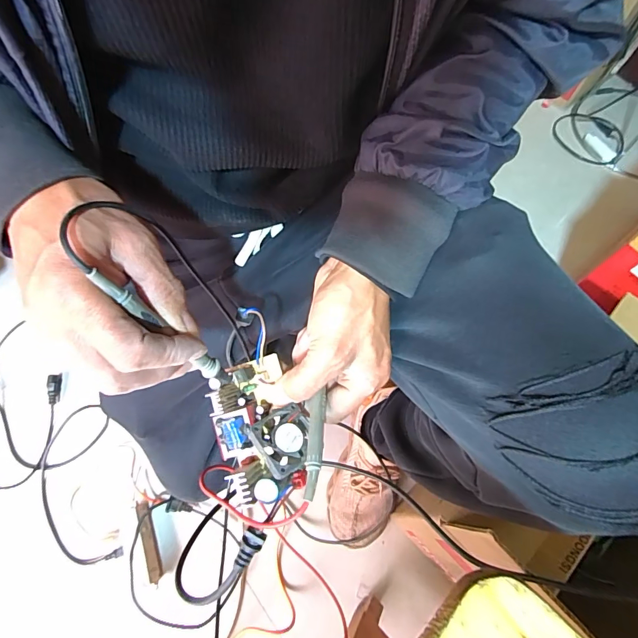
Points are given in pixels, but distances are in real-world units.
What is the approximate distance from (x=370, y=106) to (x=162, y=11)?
141 millimetres

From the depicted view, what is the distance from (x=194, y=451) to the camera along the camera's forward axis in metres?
0.507

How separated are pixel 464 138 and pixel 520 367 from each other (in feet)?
0.508

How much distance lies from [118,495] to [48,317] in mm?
387

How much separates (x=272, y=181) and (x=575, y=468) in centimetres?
28.2

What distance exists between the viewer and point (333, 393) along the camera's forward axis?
0.304 metres

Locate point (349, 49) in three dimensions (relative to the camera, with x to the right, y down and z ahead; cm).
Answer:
(1.7, -14.6, 21.9)

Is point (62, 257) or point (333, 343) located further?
point (333, 343)

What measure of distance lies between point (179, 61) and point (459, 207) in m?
0.204

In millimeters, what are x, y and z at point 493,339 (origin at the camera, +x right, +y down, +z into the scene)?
(114, 13, 263)

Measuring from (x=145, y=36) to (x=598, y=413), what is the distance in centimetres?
31.7

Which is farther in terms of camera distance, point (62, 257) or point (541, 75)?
point (541, 75)

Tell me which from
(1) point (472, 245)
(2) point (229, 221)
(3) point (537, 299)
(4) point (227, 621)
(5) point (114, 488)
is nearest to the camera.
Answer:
(3) point (537, 299)

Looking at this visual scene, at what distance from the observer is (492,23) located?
25.8 centimetres

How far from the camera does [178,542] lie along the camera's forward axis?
2.166 ft

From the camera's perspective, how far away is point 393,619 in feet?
2.054

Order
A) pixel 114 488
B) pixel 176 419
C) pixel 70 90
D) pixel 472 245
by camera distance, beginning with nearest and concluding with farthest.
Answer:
pixel 70 90 → pixel 472 245 → pixel 176 419 → pixel 114 488

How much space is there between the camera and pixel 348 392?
0.299 meters

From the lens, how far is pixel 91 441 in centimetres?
71.7

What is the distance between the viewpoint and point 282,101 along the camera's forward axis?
262 mm

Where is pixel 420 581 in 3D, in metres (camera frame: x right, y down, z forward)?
(0.165, 0.428, 0.657)

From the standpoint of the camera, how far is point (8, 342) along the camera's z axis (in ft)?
2.568

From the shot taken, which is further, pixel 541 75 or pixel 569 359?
pixel 541 75
